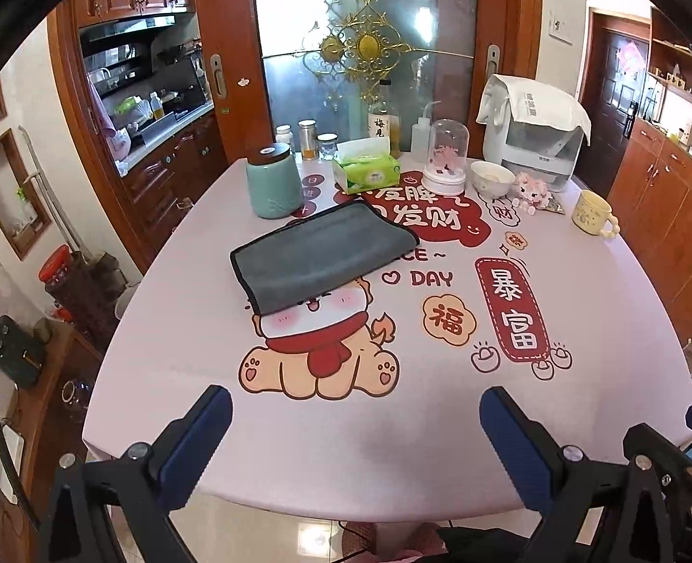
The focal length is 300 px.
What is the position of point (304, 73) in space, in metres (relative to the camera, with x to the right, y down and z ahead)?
(-0.125, -0.621, 0.717)

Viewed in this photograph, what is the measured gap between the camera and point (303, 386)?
1.152ft

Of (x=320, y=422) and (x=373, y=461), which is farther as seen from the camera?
(x=320, y=422)

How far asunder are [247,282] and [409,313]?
24.7 cm

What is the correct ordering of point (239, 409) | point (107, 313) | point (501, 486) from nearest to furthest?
1. point (501, 486)
2. point (239, 409)
3. point (107, 313)

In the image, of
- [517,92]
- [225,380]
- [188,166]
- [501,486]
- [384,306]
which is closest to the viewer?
[501,486]

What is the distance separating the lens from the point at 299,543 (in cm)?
71.2

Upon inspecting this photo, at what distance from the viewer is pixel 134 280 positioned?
135.5cm

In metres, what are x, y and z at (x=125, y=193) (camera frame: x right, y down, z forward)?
(-1.020, -0.431, 1.052)

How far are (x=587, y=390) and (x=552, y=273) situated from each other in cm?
24.2

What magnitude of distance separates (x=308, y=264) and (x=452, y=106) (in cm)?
67.5

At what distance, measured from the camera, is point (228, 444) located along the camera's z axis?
0.977 feet

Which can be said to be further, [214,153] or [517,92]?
[214,153]

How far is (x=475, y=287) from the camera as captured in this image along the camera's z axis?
45.0cm

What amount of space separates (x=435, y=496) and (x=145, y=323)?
0.513m

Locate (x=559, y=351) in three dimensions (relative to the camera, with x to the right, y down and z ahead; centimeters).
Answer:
(32.4, 10.0, 35.4)

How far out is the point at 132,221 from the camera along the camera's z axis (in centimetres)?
112.1

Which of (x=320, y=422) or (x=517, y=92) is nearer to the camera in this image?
(x=320, y=422)

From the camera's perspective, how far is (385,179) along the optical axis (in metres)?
0.649

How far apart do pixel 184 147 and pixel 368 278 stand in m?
1.747

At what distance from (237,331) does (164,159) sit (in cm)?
153.8

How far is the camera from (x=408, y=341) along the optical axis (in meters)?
0.388

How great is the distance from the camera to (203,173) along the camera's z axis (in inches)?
71.37
